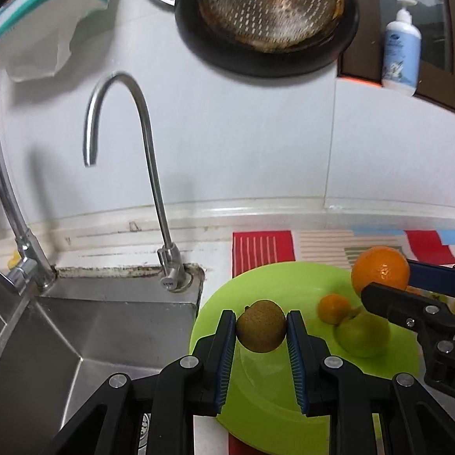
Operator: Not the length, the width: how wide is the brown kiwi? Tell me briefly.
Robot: roughly 0.024 meters
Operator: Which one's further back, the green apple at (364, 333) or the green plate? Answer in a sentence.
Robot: The green apple is more distant.
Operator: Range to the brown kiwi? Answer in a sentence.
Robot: The brown kiwi sits about 0.110 meters away.
